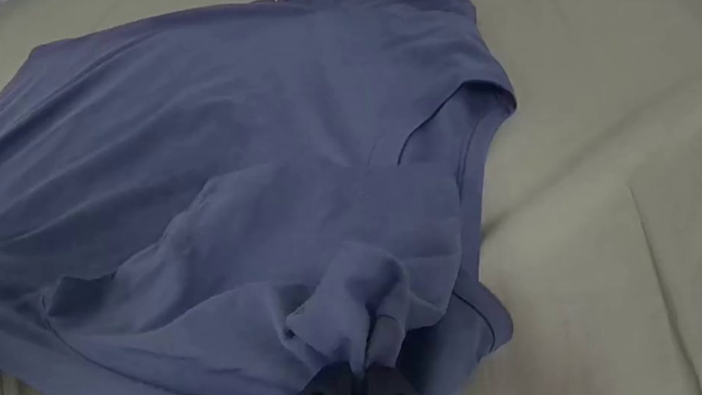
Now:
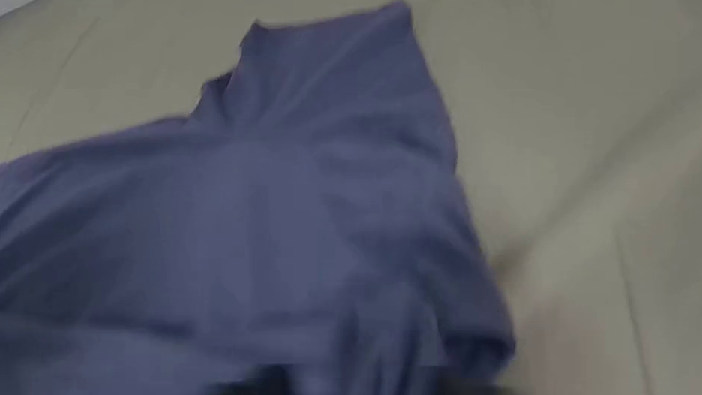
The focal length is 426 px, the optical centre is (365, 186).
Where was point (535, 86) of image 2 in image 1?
[552, 63]
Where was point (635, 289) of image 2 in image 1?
[650, 230]
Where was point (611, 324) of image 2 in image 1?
[629, 257]
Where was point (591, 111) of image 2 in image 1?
[603, 86]
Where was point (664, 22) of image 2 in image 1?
[670, 24]
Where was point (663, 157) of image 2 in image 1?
[670, 127]
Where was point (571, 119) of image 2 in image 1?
[585, 90]
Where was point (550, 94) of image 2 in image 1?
[566, 70]
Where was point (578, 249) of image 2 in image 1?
[595, 193]
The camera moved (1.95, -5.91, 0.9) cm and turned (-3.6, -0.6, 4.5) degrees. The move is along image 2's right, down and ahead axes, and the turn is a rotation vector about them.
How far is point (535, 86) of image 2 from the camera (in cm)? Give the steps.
In image 1: (552, 63)
Lens distortion: too large to triangulate
Estimated depth ≈ 31.4 cm
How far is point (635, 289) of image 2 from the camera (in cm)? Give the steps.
In image 1: (650, 230)
Lens distortion: too large to triangulate
Estimated depth ≈ 20.6 cm
